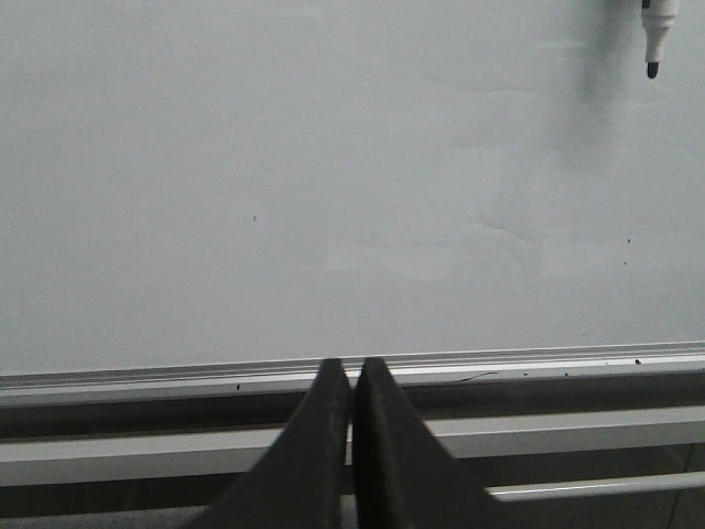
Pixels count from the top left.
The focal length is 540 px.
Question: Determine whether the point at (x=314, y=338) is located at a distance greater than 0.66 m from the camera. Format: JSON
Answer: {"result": false}

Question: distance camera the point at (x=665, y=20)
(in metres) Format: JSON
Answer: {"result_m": 0.24}

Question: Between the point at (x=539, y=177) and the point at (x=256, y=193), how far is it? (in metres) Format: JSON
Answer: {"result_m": 0.14}

